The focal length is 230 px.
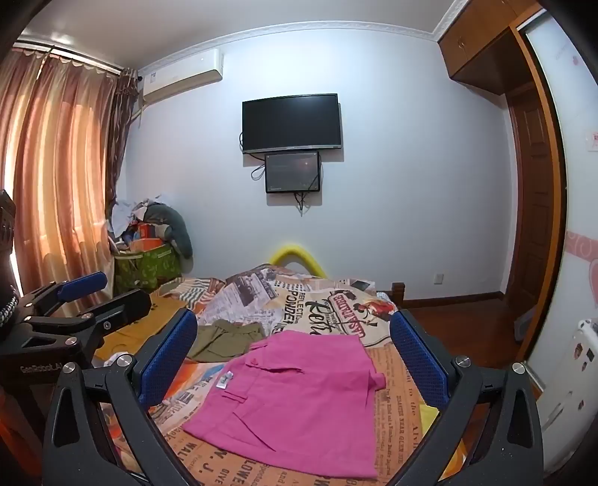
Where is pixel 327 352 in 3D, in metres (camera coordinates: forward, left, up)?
(0.542, -0.091, -0.267)

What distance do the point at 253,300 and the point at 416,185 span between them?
1463 millimetres

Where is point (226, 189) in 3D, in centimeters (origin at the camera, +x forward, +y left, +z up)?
(176.6, 53.0, 46.8)

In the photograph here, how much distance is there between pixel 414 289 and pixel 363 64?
6.393 feet

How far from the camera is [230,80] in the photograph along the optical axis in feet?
5.070

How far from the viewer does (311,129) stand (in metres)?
1.506

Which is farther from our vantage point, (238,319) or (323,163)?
(323,163)

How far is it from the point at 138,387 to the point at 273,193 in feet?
5.670

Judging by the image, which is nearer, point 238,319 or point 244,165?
point 238,319

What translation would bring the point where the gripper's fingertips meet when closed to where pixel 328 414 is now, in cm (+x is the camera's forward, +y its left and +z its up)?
(21.1, -6.5, -26.8)

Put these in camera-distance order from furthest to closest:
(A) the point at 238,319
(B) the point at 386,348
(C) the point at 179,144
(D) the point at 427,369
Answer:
(C) the point at 179,144 → (A) the point at 238,319 → (B) the point at 386,348 → (D) the point at 427,369

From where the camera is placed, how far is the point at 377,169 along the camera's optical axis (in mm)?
1579

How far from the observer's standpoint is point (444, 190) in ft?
5.020

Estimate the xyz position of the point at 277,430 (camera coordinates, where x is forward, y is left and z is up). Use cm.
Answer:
(28.5, 2.4, -29.3)

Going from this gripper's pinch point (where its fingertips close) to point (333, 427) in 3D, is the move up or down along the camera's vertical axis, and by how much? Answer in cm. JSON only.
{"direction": "down", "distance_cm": 27.4}

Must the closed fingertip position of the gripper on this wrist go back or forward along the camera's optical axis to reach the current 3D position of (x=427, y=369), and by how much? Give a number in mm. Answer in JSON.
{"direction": "back", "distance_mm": 50}

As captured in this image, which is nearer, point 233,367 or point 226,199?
point 233,367

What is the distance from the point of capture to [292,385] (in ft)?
1.364

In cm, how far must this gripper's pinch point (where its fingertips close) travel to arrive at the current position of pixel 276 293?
79.9

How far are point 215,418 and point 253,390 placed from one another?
104 millimetres

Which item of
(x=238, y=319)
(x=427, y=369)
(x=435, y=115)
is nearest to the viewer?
(x=427, y=369)

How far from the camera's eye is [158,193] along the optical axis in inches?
73.06

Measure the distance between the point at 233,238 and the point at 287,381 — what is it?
1.537 meters

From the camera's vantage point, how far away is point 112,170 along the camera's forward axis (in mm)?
1610

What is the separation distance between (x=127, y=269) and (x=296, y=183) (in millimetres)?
1493

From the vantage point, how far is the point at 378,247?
1.710m

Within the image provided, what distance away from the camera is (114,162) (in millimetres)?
1627
